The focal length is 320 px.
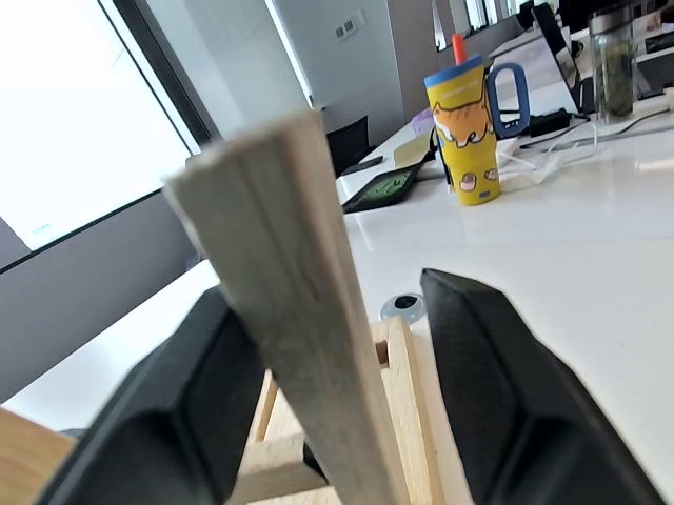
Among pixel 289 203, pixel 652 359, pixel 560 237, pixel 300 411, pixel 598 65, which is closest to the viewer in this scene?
pixel 289 203

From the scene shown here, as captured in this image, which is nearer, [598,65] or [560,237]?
[560,237]

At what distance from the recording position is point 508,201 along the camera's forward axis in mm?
506

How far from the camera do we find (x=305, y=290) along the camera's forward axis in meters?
0.066

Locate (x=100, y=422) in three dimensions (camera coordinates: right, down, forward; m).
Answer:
(-0.038, 0.024, 0.050)

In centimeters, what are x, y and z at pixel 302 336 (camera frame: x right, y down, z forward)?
(-0.9, 1.5, 7.0)

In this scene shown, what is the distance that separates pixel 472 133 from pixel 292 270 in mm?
509

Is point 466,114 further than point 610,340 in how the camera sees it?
Yes

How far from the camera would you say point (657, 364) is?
8.51 inches

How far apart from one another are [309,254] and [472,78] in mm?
505

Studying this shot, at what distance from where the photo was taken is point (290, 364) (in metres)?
0.074

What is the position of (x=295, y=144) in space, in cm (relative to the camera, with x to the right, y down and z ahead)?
(-0.8, -2.2, 5.6)

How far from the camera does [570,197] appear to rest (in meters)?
0.446

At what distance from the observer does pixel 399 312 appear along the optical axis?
0.371 metres

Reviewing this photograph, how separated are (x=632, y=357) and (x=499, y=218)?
11.18 inches

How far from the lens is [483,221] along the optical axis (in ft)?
1.592

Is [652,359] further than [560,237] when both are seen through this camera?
No

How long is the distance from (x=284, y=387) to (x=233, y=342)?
1.9 centimetres

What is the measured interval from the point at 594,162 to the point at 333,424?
1.992ft

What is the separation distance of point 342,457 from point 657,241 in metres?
0.387

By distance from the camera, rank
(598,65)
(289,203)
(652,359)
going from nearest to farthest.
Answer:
1. (289,203)
2. (652,359)
3. (598,65)

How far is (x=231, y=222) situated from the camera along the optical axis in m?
0.061

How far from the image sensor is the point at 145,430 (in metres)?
0.053
